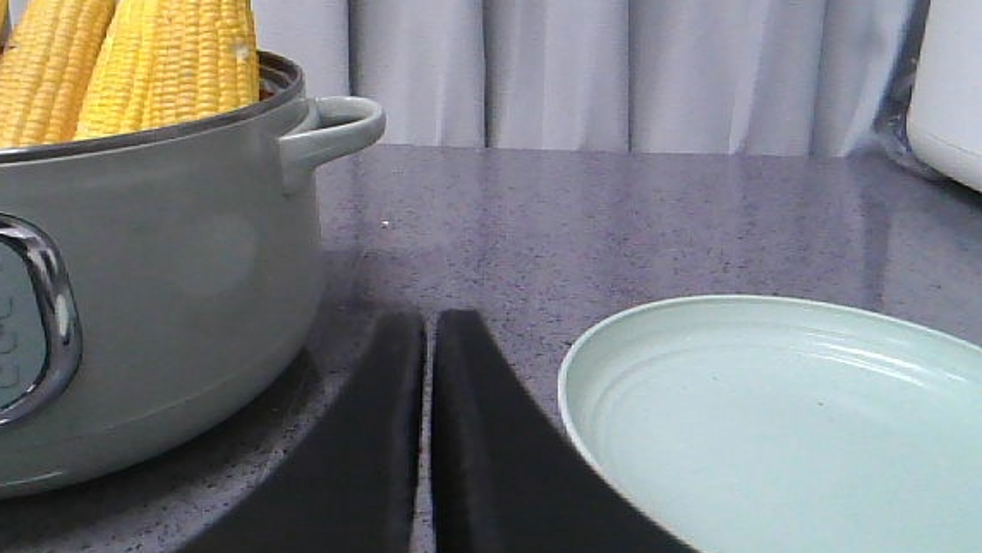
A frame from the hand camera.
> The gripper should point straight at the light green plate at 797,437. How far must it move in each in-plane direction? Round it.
15 centimeters to the right, then 15 centimeters down.
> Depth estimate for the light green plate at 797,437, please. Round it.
34 centimeters.
